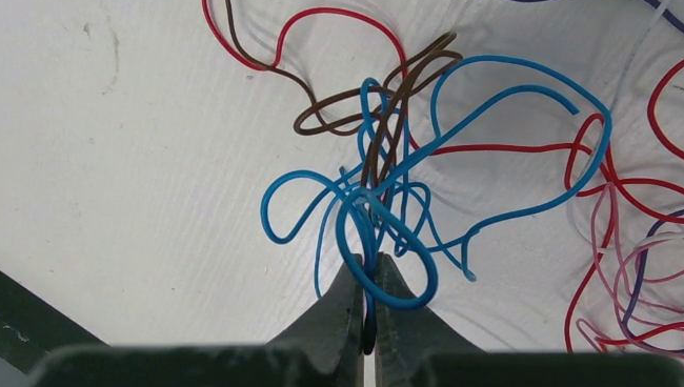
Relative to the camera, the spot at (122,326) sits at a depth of 33.1 cm.
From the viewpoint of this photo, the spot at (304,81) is 18.9 cm away.
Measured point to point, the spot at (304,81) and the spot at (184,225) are 11.7 cm apart.
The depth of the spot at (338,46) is 17.7 cm.
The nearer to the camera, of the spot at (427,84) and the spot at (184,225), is the spot at (427,84).
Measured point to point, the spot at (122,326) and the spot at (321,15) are 27.0 cm apart.
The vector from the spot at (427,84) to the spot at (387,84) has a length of 1.6 cm.
